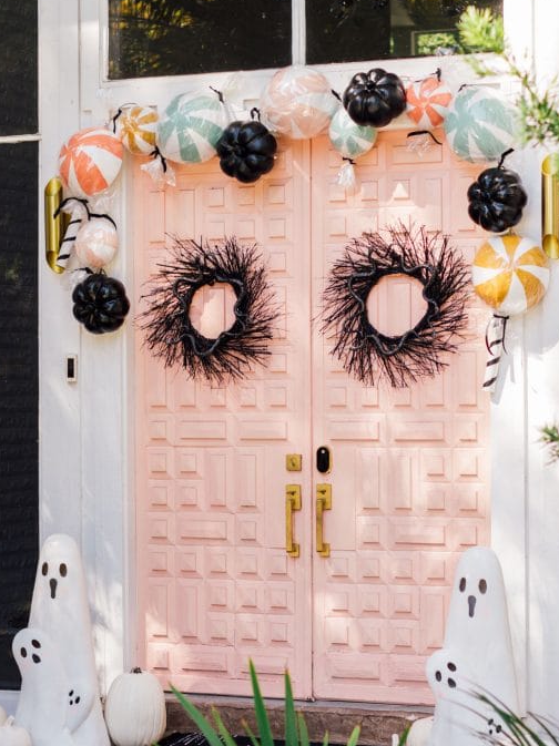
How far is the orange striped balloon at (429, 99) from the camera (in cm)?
615.2
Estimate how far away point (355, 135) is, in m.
6.254
